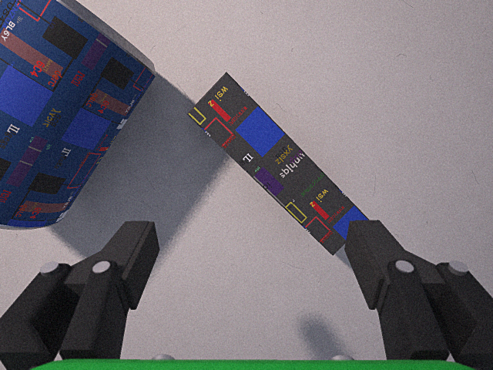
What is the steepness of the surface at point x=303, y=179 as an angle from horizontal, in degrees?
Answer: Roughly 0 degrees.
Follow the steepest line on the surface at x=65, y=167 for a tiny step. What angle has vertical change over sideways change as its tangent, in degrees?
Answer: Roughly 58 degrees.
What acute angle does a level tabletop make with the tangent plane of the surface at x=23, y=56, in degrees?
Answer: Roughly 5 degrees.
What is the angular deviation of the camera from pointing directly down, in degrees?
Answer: Roughly 10 degrees.
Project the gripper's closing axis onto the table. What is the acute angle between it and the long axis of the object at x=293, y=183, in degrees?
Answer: Roughly 45 degrees.
